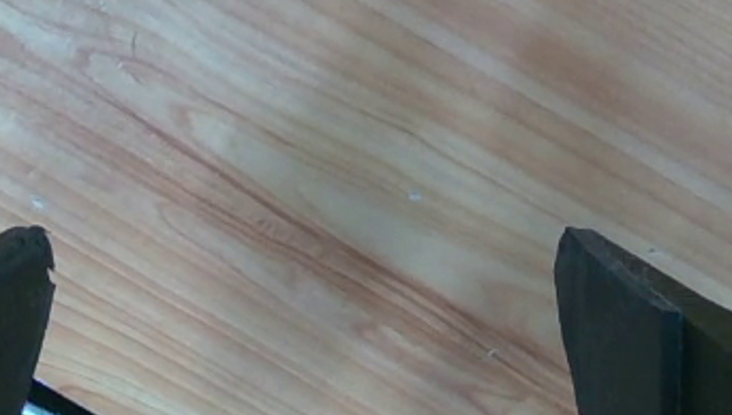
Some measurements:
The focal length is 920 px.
Find the depth of pixel [356, 5]. In cm, please. Reply in plain English.
=> Measured from the camera, pixel [356, 5] is 18.6 centimetres away.
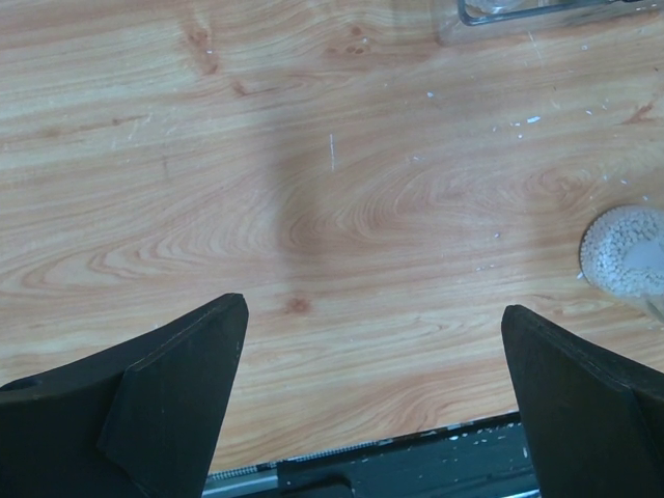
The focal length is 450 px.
Find the depth of pixel [398, 311]. In cm, please. Reply in plain English.
=> Measured from the camera, pixel [398, 311] is 30.8 centimetres away.
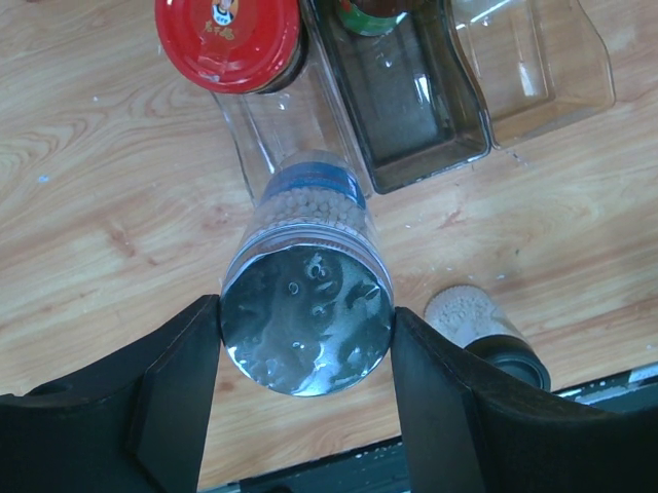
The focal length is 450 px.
Find the depth of pixel [216, 457]. In cm, please. Reply in plain English.
=> Measured from the camera, pixel [216, 457] is 45.6 centimetres away.
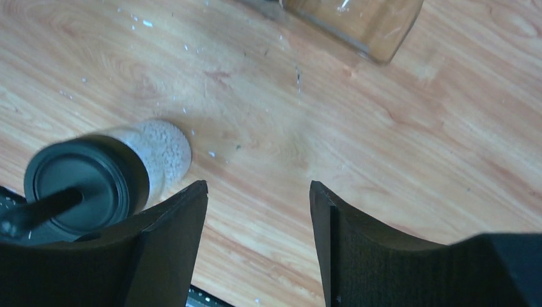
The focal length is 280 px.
Find the depth of pixel [243, 106]. In cm, please. Reply in plain English.
=> Measured from the camera, pixel [243, 106] is 24.7 centimetres away.
